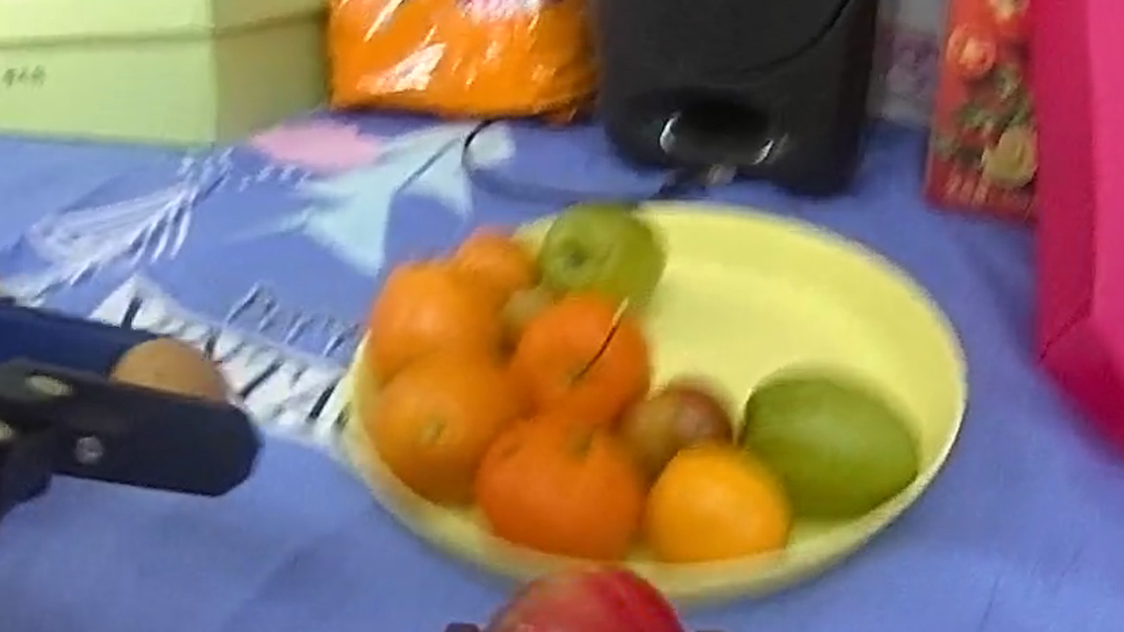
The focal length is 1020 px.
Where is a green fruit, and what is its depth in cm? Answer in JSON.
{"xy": [829, 438], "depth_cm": 23.2}
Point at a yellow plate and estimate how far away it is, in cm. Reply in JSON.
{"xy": [754, 297], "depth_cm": 33.0}
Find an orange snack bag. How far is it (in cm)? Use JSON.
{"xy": [460, 10], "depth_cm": 45.0}
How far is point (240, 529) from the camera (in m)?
0.249
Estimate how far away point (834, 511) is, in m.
0.234
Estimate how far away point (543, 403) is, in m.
0.253
